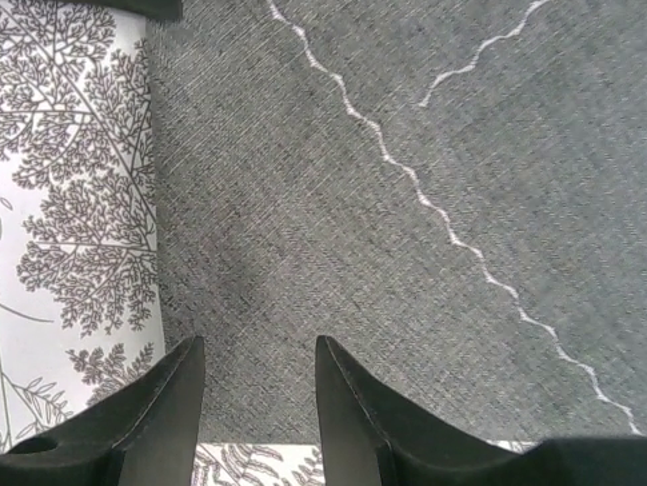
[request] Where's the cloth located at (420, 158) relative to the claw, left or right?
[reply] Right!
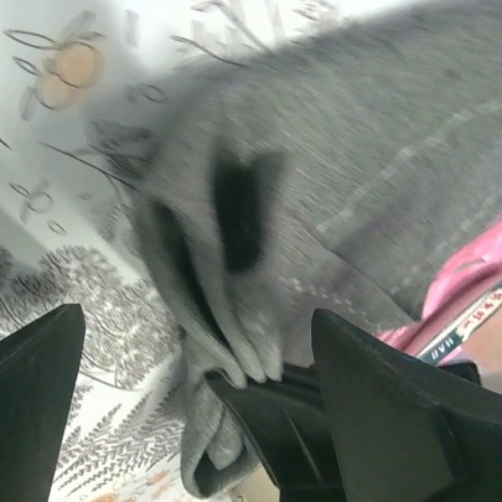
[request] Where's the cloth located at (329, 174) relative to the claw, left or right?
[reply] Right!
